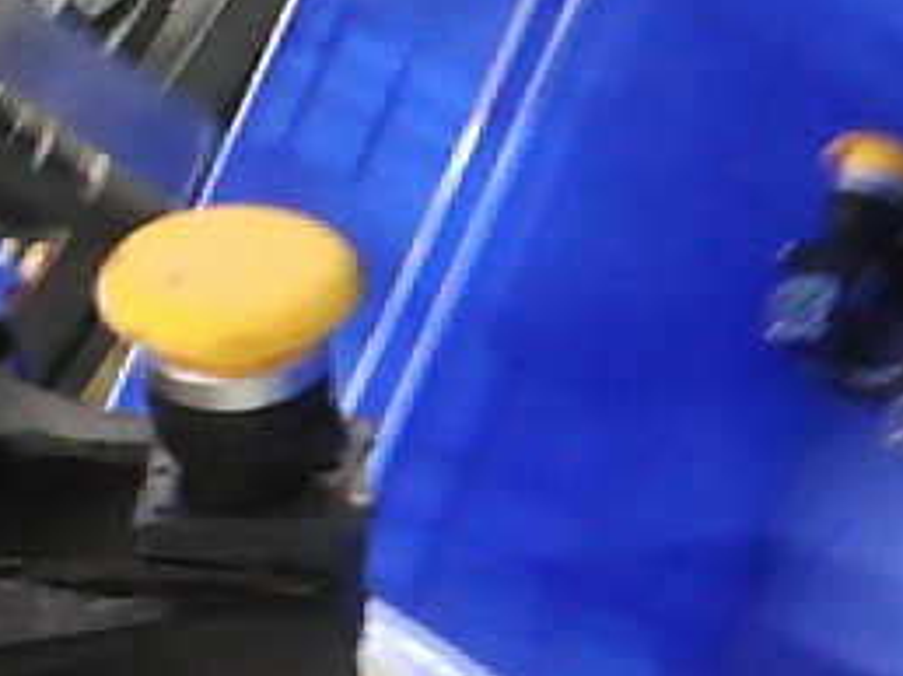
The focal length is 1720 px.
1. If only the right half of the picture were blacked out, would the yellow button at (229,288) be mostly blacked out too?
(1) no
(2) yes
1
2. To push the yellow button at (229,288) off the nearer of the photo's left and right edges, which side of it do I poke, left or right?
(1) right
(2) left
1
